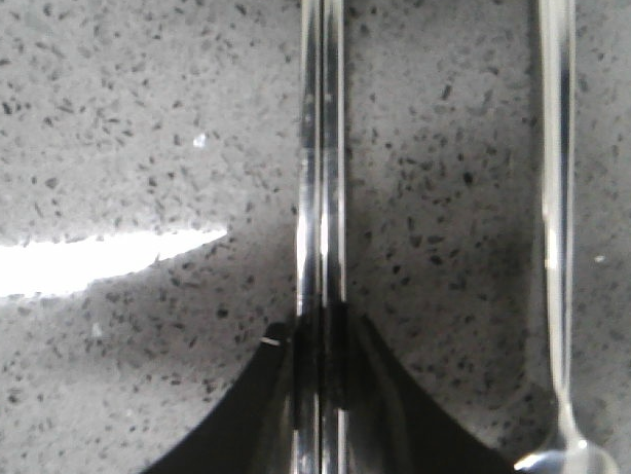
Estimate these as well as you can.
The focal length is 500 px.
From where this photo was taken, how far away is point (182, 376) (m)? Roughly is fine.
0.13 metres, roughly.
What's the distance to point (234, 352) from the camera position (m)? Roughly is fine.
I'd estimate 0.13 metres.
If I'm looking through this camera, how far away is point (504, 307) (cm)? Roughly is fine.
About 13 centimetres.
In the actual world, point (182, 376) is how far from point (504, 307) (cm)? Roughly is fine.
Looks like 8 centimetres.
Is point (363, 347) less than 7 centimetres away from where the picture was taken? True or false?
False.
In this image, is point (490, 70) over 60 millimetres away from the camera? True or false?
True.
